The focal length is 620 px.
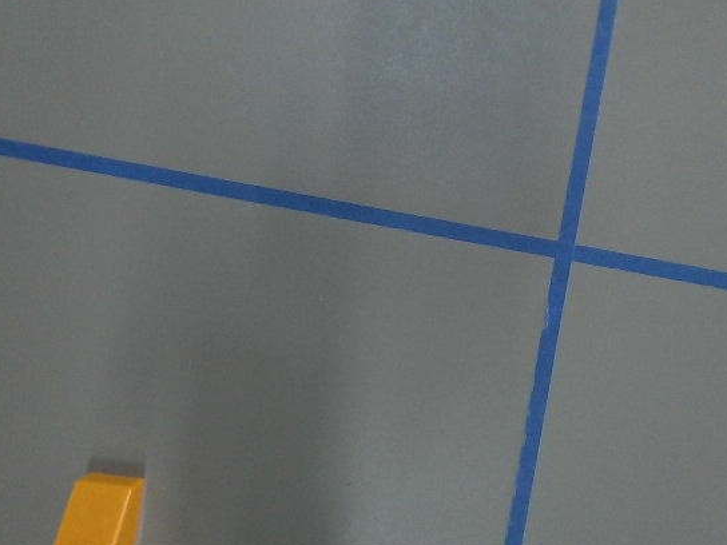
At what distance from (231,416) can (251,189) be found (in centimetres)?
13.0

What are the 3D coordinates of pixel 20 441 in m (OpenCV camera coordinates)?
(-0.194, 0.096, 0.351)

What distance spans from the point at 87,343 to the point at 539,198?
27.2cm

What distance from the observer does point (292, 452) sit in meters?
0.35

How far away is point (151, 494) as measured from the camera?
34.8 centimetres

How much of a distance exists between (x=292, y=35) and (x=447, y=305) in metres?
0.18

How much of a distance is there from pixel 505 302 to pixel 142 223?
21.4 cm

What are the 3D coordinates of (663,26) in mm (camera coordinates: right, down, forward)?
(176, -145, 361)

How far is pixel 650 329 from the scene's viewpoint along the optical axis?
35.0 centimetres

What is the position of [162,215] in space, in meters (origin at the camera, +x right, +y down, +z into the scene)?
(-0.116, -0.033, 0.359)

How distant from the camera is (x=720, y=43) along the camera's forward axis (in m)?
0.36

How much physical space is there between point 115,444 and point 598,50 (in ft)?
1.18

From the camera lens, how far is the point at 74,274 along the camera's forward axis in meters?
0.36

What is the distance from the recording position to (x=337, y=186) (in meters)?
0.36

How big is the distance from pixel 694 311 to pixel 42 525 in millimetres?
390

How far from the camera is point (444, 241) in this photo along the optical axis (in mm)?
355

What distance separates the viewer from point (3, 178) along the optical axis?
1.185ft

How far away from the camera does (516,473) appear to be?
0.35m
